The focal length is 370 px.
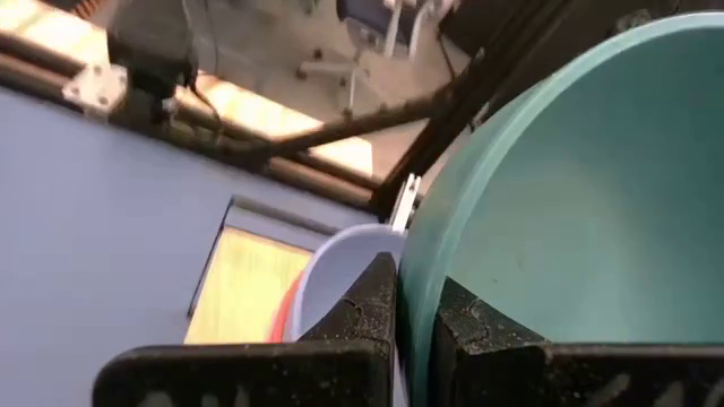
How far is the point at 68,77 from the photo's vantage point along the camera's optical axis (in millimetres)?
477

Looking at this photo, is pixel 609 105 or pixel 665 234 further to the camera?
pixel 665 234

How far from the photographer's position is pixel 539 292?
0.136m

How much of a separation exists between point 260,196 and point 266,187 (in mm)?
22

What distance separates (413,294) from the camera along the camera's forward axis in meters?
0.082

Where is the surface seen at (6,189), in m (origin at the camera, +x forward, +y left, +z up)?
(0.374, 0.370, 0.019)

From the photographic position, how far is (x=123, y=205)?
0.428 m

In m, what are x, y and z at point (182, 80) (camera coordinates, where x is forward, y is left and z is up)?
(0.428, 0.215, 0.149)

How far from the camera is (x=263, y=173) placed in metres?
0.551

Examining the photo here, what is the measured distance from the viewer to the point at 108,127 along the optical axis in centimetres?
48.4

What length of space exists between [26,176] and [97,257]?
123 mm

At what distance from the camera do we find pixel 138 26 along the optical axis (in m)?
0.386

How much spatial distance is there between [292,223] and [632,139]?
0.460 meters

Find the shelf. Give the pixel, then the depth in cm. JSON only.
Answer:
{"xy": [243, 288], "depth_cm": 26.3}

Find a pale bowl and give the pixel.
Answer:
(339, 270)

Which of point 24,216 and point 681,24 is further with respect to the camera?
point 24,216

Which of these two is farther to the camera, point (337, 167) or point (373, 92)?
point (373, 92)

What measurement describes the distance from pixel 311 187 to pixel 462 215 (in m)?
0.511

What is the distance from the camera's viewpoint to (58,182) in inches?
15.96
